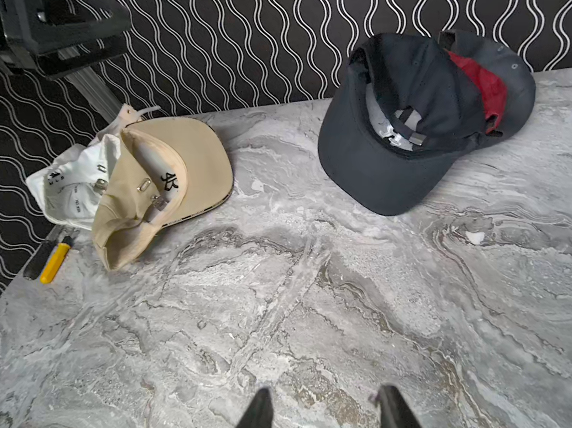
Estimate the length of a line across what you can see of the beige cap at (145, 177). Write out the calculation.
Actual size ≈ 15.8 cm
Opposite edges: (121, 140), (175, 223)
Size in the image = √((175 − 121)² + (223 − 140)²) = 99 px
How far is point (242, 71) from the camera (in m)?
0.694
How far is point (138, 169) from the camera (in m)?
0.542
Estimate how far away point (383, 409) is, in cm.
9.2
